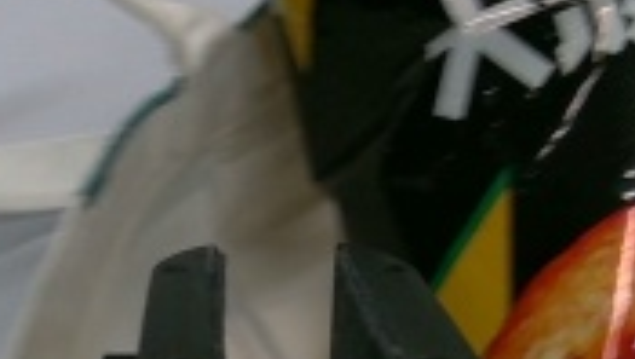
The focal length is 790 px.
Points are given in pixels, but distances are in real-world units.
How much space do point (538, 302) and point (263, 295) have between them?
9.5 centimetres

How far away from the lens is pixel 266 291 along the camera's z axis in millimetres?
232

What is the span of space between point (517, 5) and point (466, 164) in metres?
0.032

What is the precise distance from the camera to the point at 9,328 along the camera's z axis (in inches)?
8.73

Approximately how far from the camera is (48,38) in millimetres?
324

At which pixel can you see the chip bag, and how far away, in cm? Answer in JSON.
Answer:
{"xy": [629, 161], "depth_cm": 15.9}

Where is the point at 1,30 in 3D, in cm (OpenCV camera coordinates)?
(-13.4, -6.3, 32.6)

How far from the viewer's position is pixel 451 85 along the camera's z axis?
0.161m

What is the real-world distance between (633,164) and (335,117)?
5.7cm

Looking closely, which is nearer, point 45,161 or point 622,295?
point 622,295

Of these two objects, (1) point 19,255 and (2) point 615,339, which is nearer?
(2) point 615,339

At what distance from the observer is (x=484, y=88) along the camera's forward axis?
0.526 feet

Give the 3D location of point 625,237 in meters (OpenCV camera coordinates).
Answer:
(0.057, 0.011, 0.156)

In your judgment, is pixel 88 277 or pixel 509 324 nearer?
pixel 509 324

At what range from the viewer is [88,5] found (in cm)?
34.2

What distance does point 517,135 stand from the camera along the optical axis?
15.9cm

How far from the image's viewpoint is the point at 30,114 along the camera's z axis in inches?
11.45

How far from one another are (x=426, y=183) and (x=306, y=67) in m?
0.036
